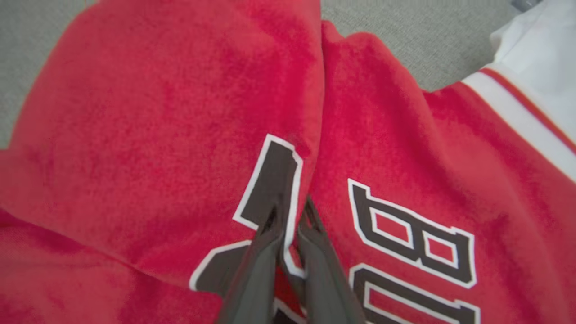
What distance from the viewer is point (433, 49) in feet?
0.52

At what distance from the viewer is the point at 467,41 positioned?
16.7 centimetres

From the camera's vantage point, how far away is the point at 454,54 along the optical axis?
0.16 meters

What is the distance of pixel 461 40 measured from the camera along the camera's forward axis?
16.6 centimetres

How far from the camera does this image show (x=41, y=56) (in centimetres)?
13.0

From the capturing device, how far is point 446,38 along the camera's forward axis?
0.17 metres

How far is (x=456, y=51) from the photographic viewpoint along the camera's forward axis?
16.0 cm
